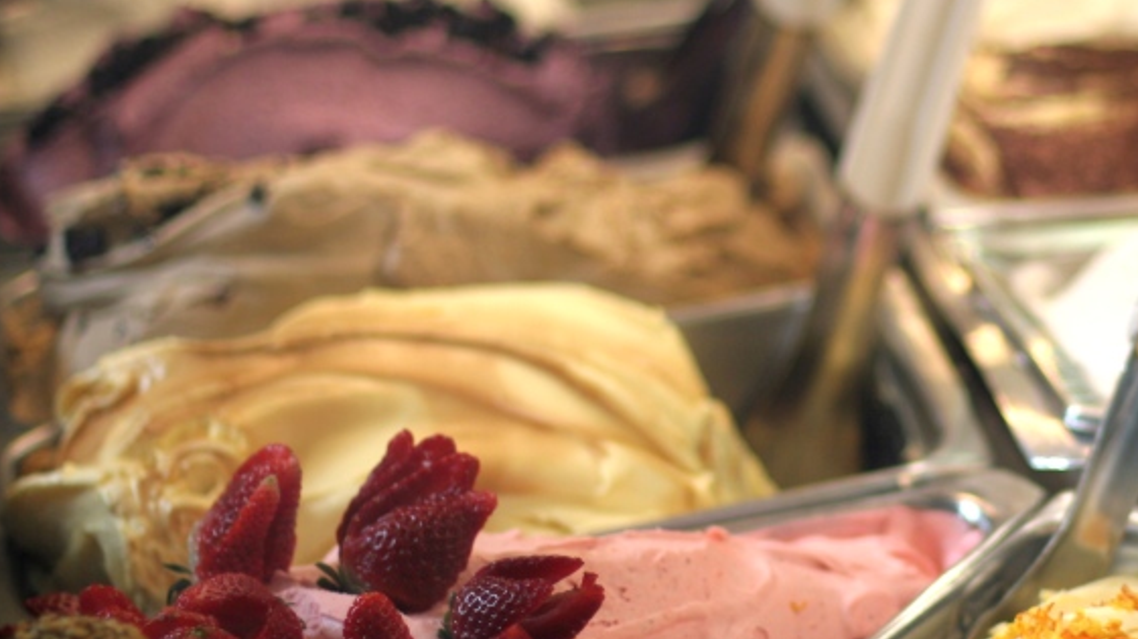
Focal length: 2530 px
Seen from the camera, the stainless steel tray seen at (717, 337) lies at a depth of 91 centimeters.
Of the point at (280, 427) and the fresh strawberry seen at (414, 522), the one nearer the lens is the fresh strawberry seen at (414, 522).
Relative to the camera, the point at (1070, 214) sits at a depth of 93 centimeters.
